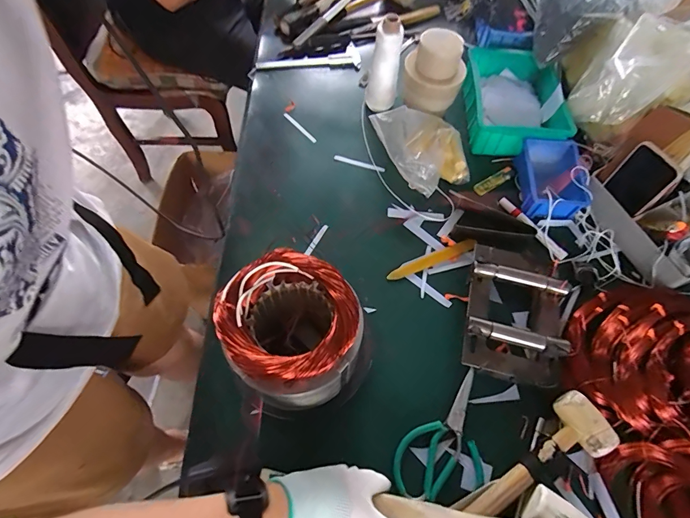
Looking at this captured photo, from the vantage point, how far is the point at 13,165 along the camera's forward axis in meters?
0.218

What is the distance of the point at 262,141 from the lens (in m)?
0.736

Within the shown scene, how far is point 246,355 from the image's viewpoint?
1.195 feet

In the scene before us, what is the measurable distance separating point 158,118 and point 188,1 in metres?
1.059

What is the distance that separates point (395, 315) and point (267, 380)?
25.3 centimetres

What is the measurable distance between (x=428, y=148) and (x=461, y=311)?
0.970 feet

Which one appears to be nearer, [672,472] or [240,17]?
[672,472]

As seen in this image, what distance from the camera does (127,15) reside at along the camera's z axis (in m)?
1.097

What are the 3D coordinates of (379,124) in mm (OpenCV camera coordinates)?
(59, -229, 645)

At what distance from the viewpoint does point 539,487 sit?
0.431 metres

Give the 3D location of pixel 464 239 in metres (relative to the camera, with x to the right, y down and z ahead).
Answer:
(0.201, -0.032, 0.635)

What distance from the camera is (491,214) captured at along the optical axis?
650mm

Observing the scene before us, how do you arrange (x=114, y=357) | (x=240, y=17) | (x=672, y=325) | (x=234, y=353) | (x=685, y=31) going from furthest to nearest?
(x=240, y=17) > (x=685, y=31) > (x=672, y=325) > (x=114, y=357) > (x=234, y=353)

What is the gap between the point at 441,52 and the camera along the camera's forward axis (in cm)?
66.3

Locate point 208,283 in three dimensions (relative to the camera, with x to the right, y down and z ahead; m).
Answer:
(-0.372, 0.067, 1.037)

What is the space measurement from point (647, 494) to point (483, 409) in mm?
217

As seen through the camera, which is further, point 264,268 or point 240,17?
point 240,17

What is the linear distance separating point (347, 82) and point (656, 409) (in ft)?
2.603

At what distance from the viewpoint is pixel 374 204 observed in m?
0.676

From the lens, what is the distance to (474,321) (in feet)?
1.686

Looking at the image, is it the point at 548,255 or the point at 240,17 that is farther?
the point at 240,17

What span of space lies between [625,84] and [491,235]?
323mm

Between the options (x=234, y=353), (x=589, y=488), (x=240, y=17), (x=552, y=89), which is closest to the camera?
(x=234, y=353)
